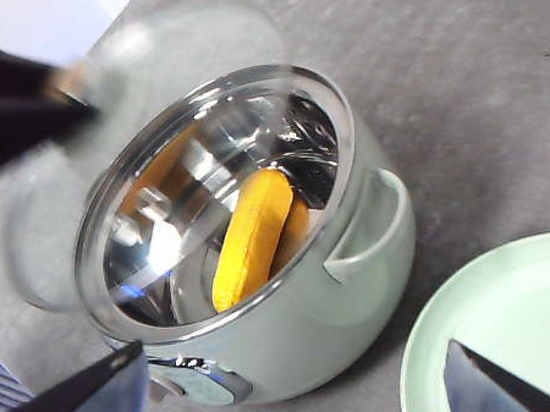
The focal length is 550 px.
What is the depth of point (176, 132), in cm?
47.2
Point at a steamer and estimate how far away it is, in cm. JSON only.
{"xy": [367, 286], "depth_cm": 35.7}
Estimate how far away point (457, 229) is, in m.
0.441
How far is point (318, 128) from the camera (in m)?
0.445
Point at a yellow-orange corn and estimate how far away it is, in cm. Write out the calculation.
Position in the image: (248, 236)
Endpoints: (227, 233), (277, 250)
Apparent size = sqrt((277 - 227)**2 + (250 - 233)**2) = 53 px
Real size ~ 4.1 cm
Depth = focal length * real size / apparent size = 550 * 4.1 / 53 = 42.5 cm
